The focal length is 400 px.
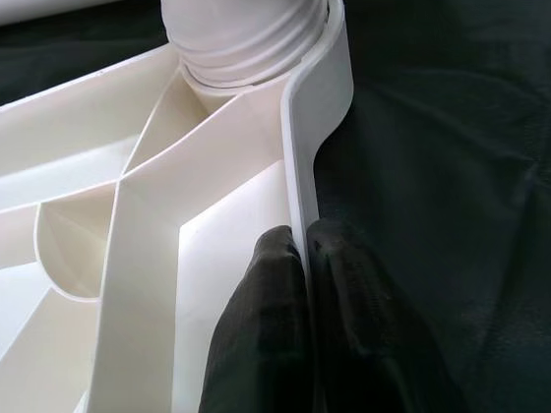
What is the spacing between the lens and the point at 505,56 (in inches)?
5.97

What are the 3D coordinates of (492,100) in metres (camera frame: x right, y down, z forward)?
(0.077, -0.037, 0.144)

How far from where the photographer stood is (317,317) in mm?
74

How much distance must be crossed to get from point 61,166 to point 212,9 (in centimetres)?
14.0

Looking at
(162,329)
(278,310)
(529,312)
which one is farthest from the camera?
(162,329)

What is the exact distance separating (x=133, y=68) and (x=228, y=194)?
68 mm

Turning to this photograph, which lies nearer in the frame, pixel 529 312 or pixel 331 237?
pixel 331 237

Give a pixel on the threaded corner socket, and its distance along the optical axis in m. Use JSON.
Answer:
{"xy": [248, 39], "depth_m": 0.119}

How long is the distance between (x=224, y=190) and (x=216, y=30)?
0.057 m

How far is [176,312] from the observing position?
13.9 centimetres

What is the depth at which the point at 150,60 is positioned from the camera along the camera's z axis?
0.163m

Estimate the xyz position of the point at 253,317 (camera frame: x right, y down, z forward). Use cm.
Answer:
(-0.4, 1.7, 6.3)

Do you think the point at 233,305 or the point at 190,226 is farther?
the point at 190,226

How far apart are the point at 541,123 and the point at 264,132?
9.1 cm

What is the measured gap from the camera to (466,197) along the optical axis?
0.414ft

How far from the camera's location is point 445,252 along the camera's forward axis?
0.394ft

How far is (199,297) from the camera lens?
0.452 feet

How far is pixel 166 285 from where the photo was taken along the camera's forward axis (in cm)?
14.1
